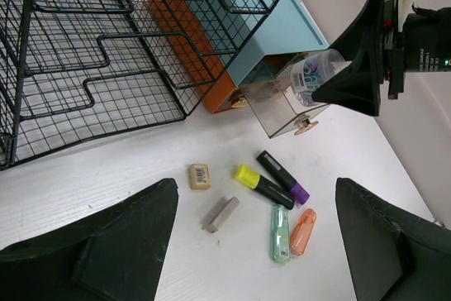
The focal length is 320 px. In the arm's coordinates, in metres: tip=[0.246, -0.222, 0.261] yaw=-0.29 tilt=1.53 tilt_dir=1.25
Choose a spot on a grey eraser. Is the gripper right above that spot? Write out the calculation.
Grey eraser: at (216, 222)
Where the gripper would land: (116, 290)
Gap right in the image ≈ 0.095 m
Gap up in the image ≈ 0.089 m
Image right, in the arm's axes = (cos(yaw), sin(yaw)) = (cos(-0.29), sin(-0.29)) = (0.958, -0.286)
Image up, in the arm's axes = (-sin(yaw), cos(yaw)) = (0.286, 0.958)
Move = gap right * image right + gap up * image up = 0.095 * (0.958, -0.286) + 0.089 * (0.286, 0.958) = (0.116, 0.058) m
New position = tip + move = (0.246, -0.222) + (0.116, 0.058) = (0.362, -0.164) m
Length of the move = sqrt(0.116^2 + 0.058^2) = 0.130 m
Lined up (within 0.02 m)? 0.130 >= 0.02, so no
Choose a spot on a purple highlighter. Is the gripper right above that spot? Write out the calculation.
Purple highlighter: at (279, 174)
Where the gripper would land: (116, 290)
Gap right in the image ≈ 0.195 m
Gap up in the image ≈ 0.195 m
Image right, in the arm's axes = (cos(yaw), sin(yaw)) = (cos(-0.29), sin(-0.29)) = (0.958, -0.286)
Image up, in the arm's axes = (-sin(yaw), cos(yaw)) = (0.286, 0.958)
Move = gap right * image right + gap up * image up = 0.195 * (0.958, -0.286) + 0.195 * (0.286, 0.958) = (0.243, 0.131) m
New position = tip + move = (0.246, -0.222) + (0.243, 0.131) = (0.489, -0.091) m
Length of the move = sqrt(0.243^2 + 0.131^2) = 0.276 m
Lined up (within 0.02 m)? 0.276 >= 0.02, so no
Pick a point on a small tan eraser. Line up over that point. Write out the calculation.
Small tan eraser: at (199, 173)
Where the gripper would land: (116, 290)
Gap right in the image ≈ 0.064 m
Gap up in the image ≈ 0.152 m
Image right, in the arm's axes = (cos(yaw), sin(yaw)) = (cos(-0.29), sin(-0.29)) = (0.958, -0.286)
Image up, in the arm's axes = (-sin(yaw), cos(yaw)) = (0.286, 0.958)
Move = gap right * image right + gap up * image up = 0.064 * (0.958, -0.286) + 0.152 * (0.286, 0.958) = (0.105, 0.127) m
New position = tip + move = (0.246, -0.222) + (0.105, 0.127) = (0.351, -0.095) m
Length of the move = sqrt(0.105^2 + 0.127^2) = 0.165 m
Lined up before the move (within 0.02 m)? 0.165 >= 0.02, so no
